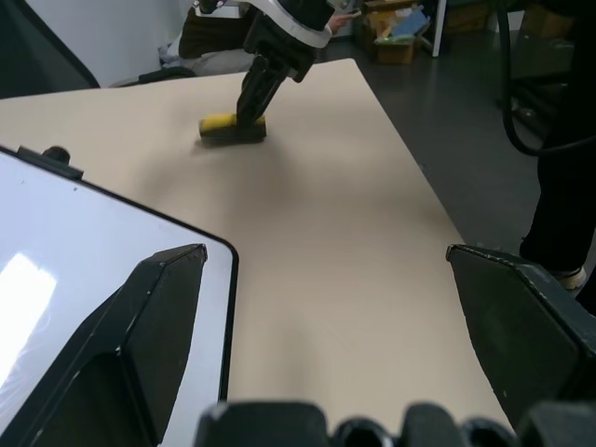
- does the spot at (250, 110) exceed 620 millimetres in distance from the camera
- nope
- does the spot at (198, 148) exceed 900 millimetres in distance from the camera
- nope
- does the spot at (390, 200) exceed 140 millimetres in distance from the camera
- yep
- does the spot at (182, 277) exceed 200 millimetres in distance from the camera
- nope
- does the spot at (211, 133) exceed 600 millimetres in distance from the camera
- nope
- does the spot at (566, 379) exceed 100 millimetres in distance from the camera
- nope
